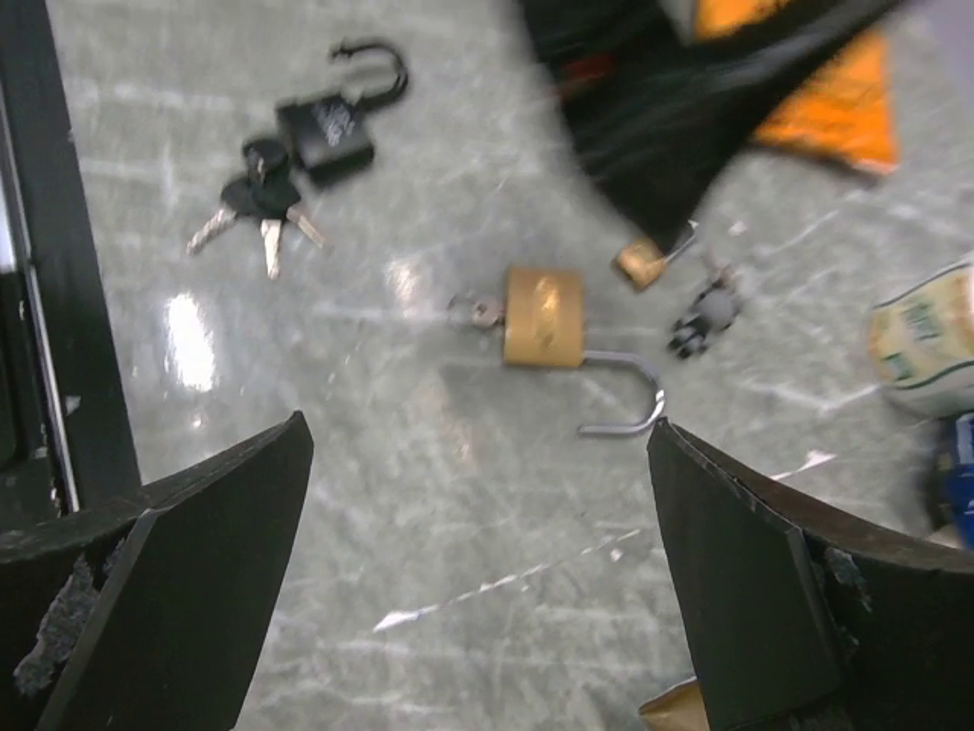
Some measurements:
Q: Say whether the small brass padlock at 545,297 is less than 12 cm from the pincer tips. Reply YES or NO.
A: NO
